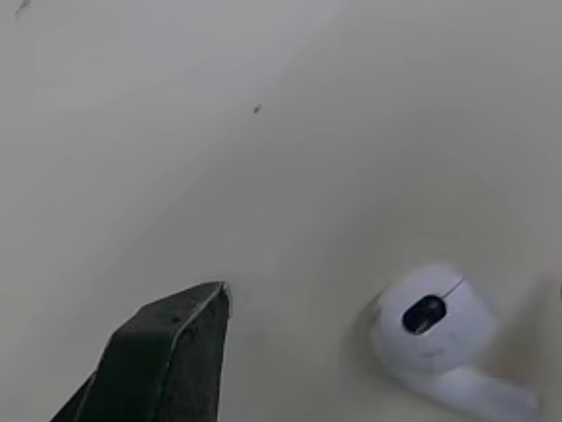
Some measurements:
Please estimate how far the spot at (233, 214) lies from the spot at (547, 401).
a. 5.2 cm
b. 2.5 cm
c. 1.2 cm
a

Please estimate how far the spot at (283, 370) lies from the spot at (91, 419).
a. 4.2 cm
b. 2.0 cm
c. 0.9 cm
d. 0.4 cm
a

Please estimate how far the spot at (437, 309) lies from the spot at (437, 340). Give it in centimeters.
0.4 cm

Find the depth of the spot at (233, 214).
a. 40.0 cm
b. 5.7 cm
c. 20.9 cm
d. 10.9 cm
d

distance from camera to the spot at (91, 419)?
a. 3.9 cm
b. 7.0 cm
b

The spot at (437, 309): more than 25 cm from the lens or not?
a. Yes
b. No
b

